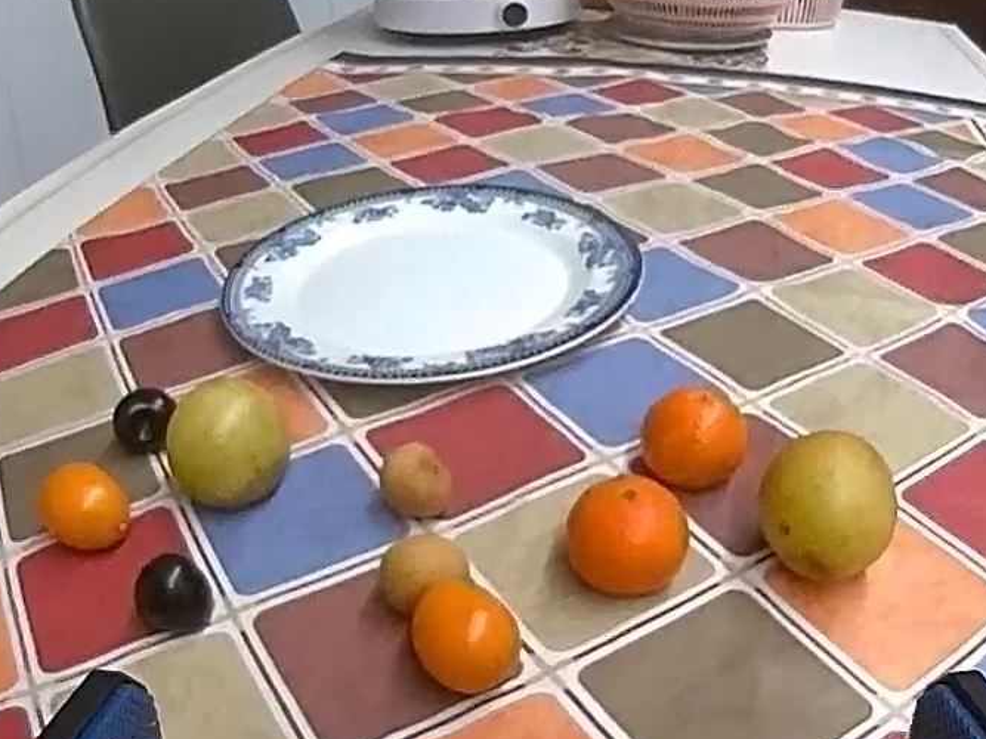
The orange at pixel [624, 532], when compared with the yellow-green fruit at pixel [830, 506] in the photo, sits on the left.
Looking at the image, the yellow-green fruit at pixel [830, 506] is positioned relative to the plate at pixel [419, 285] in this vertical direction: down.
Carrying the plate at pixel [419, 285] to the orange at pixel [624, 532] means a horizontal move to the right in the frame.
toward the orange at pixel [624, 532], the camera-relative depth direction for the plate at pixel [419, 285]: closer
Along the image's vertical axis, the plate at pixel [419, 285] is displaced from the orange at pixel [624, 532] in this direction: up.
